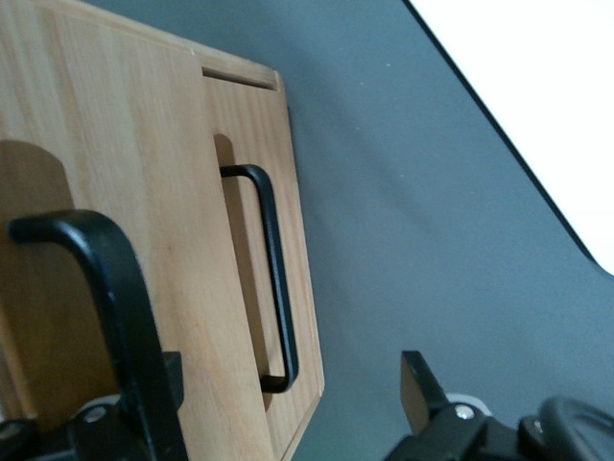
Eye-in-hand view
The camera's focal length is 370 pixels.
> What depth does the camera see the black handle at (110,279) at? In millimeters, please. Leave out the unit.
91
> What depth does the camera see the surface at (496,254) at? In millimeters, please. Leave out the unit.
324
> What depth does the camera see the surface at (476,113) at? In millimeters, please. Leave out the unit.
302
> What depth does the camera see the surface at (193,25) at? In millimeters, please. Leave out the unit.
367
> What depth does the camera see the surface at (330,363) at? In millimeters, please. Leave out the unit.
416
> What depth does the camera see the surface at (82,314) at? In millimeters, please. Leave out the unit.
127
